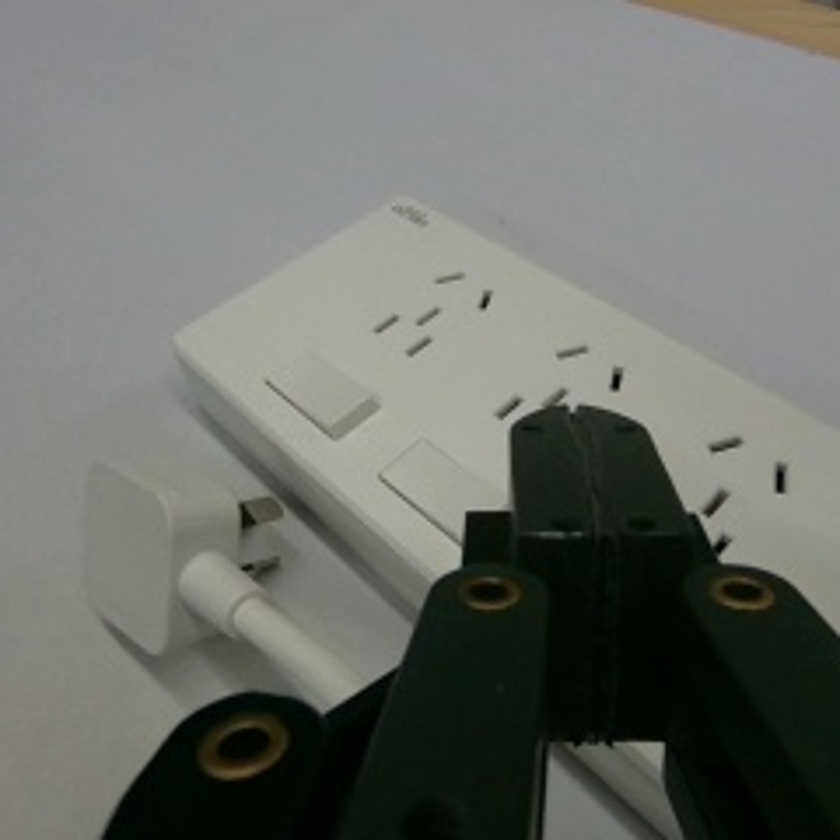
Judging by the image, how wide do you think the power switch at (330, 397) is? A rough figure will do.
Answer: Looks like 14 millimeters.
